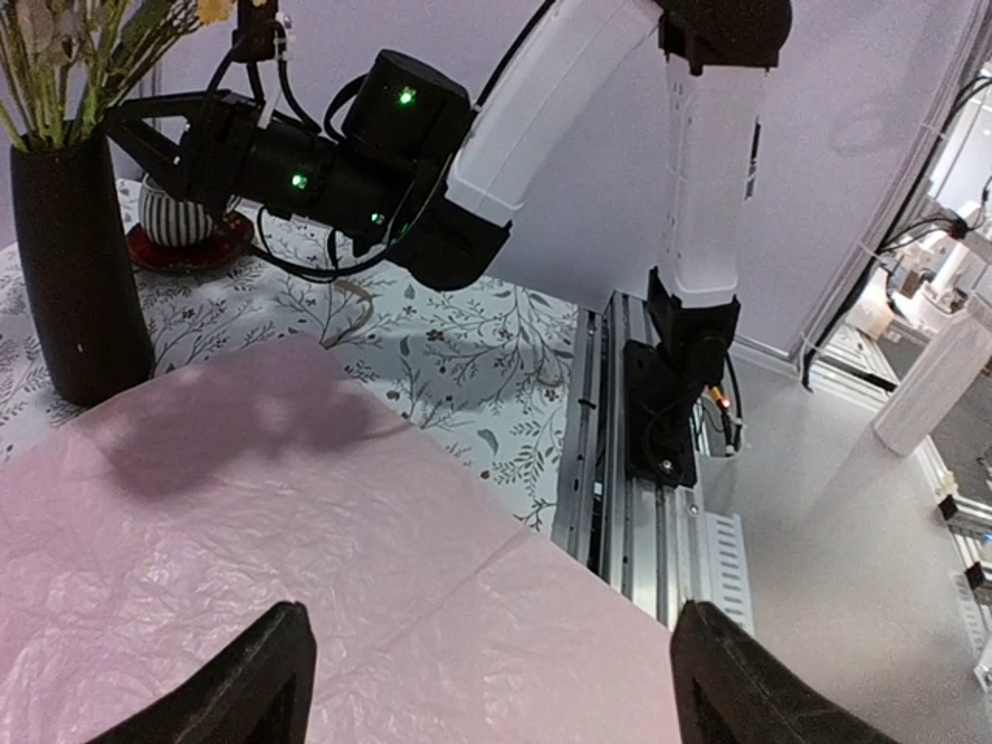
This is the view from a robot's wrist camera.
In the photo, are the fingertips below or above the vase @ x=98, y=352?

Below

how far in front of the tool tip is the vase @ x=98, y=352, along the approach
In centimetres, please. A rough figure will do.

About 23 centimetres

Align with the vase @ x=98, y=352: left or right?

Left

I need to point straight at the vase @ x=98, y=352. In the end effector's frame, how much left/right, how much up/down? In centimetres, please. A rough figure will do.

30 centimetres to the left, then 4 centimetres down

